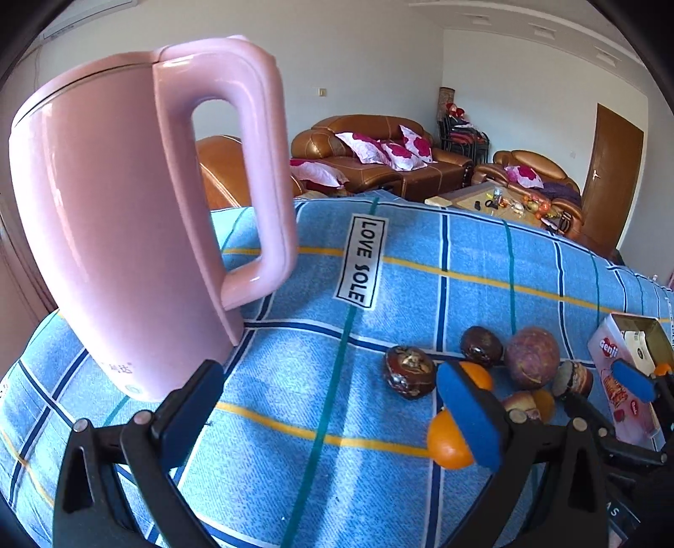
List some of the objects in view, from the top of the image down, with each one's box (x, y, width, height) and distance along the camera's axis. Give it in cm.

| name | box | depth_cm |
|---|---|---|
| brown leather sofa | [291, 115, 182, 87] | 195.4 |
| pink and white pillow | [400, 125, 35, 38] | 245.8 |
| pink and white pillow | [336, 132, 55, 35] | 186.1 |
| brown leather sofa | [197, 135, 109, 75] | 77.8 |
| pink and white pillow | [381, 142, 46, 30] | 205.9 |
| brown leather sofa | [471, 150, 113, 91] | 252.5 |
| pink and white pillow | [290, 159, 58, 29] | 118.9 |
| pink and white pillow | [505, 165, 39, 23] | 224.8 |
| wooden coffee table | [425, 181, 121, 48] | 144.4 |
| orange fruit | [459, 361, 35, 30] | 13.9 |
| orange fruit | [427, 409, 47, 60] | 10.8 |

